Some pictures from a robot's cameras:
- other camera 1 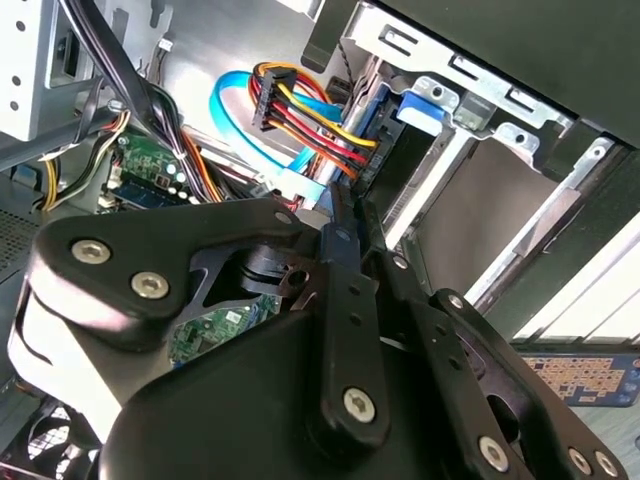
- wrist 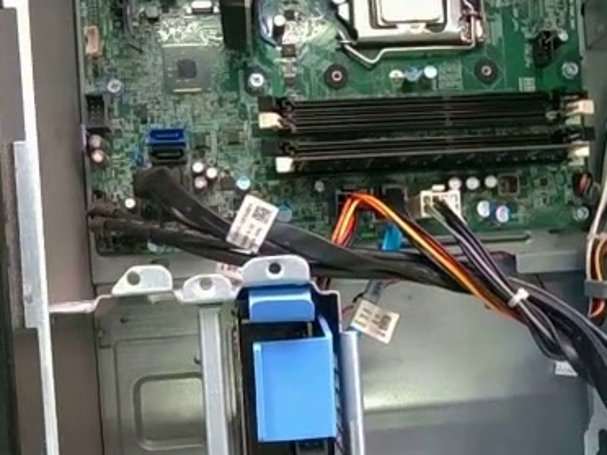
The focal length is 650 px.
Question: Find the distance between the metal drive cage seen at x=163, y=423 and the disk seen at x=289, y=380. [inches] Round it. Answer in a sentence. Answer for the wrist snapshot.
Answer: The Euclidean distance from the metal drive cage seen at x=163, y=423 to the disk seen at x=289, y=380 measures 7 inches.

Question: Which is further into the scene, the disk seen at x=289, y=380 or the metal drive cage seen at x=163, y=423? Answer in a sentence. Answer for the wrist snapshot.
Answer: Comparing the metal drive cage seen at x=163, y=423 and the disk seen at x=289, y=380, the more distant object is the metal drive cage.

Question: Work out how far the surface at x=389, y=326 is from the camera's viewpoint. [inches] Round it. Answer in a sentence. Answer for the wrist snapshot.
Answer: Relative to the camera, the surface at x=389, y=326 sits at a depth of 10 inches.

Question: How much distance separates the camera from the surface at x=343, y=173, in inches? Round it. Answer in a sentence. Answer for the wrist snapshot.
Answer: Relative to the camera, the surface at x=343, y=173 sits at a depth of 12 inches.

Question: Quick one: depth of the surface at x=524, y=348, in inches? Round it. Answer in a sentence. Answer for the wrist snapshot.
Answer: From where the picture was taken, the surface at x=524, y=348 is about 13 inches away.

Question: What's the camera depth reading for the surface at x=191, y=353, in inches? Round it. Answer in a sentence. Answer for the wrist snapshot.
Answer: Measured from the camera, the surface at x=191, y=353 is 12 inches away.

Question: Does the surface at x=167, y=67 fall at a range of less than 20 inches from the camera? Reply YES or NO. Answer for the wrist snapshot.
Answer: YES

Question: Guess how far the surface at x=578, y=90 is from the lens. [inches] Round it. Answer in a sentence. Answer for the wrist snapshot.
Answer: The surface at x=578, y=90 appears at a camera distance of 13 inches.

